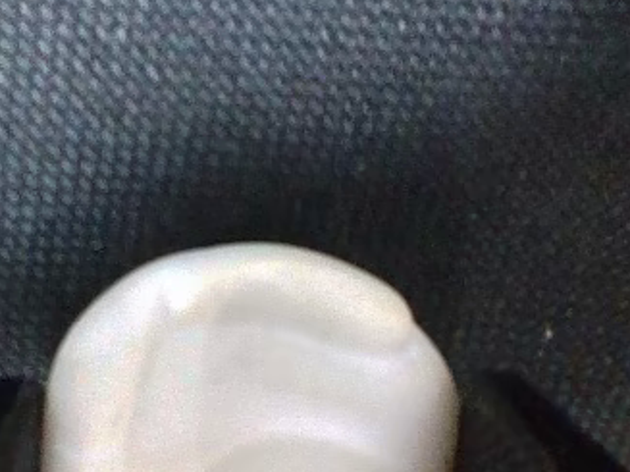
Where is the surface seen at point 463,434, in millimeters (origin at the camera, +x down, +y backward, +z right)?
(19, -116, 14)

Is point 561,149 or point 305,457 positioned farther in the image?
point 561,149

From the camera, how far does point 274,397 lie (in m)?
0.111

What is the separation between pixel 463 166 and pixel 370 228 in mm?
12

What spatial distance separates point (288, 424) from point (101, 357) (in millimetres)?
20

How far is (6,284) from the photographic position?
0.129m

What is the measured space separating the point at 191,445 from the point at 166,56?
0.039 m

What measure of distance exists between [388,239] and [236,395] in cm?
2.9

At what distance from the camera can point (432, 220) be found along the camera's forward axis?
0.427ft

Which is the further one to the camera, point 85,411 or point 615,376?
point 615,376

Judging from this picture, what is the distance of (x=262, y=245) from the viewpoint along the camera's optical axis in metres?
0.119

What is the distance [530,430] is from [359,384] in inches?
0.65

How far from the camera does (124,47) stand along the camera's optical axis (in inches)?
4.62

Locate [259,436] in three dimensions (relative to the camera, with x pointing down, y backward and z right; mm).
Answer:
(18, -109, -5)

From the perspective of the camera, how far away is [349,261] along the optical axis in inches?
5.16

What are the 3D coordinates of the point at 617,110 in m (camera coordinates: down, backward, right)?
(-0.013, -0.126, 0.031)

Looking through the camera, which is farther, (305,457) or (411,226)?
(411,226)

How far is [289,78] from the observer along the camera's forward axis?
0.120 m

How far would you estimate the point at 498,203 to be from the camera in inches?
5.11

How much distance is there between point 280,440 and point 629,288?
0.161 feet

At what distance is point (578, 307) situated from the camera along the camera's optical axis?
13.7 centimetres
